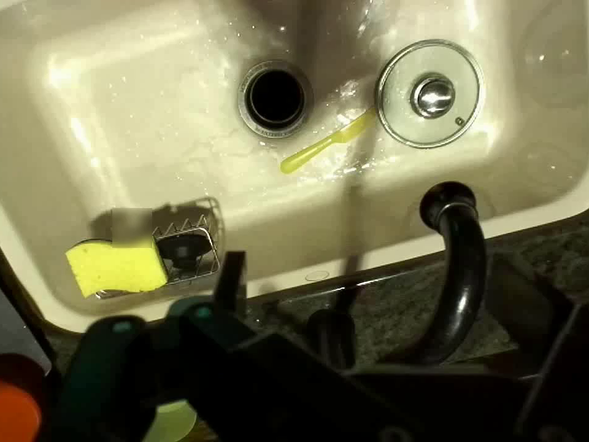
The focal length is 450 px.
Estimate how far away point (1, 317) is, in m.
0.534
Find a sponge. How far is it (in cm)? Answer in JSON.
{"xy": [116, 267], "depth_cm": 59.0}
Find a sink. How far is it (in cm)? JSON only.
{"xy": [148, 129], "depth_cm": 68.9}
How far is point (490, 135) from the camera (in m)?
0.659
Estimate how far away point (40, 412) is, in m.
0.519
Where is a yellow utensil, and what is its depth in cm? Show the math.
Position in the image: (329, 142)
Edge pixels: (281, 171), (375, 116)
Span in the image = √((375 - 281)² + (171 - 116)²) = 109 px
True span ≈ 16.5 cm
Distance from the camera = focal length · true span / span in the image = 450 · 16.5 / 109 = 68.1 cm
